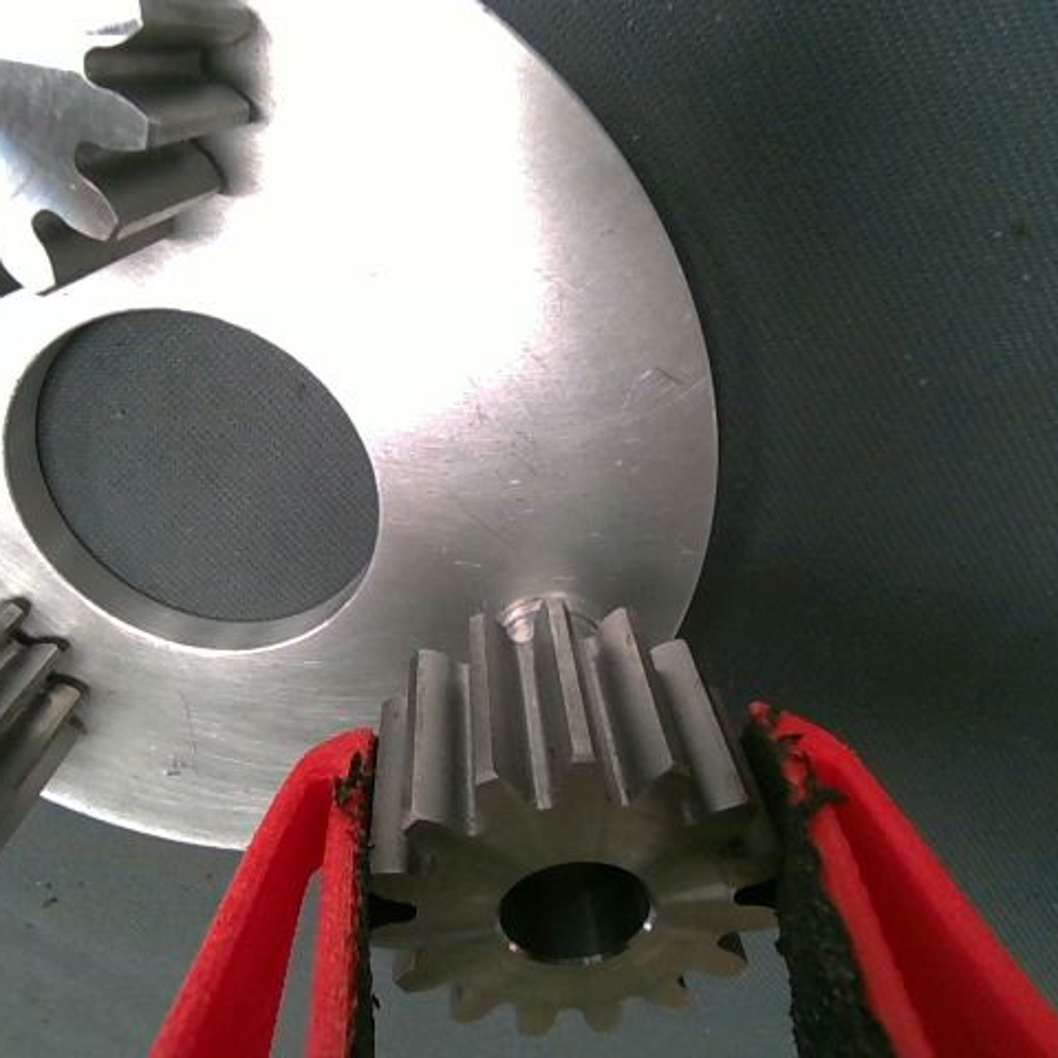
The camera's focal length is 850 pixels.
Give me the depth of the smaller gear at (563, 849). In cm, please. It's about 8.0 centimeters away.
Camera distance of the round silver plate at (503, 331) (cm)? Roughly 10.1 centimeters from the viewpoint.
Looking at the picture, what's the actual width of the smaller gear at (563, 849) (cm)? Roughly 3.8 centimeters.
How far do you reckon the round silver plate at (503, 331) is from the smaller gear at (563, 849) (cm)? That's roughly 5.8 centimeters.
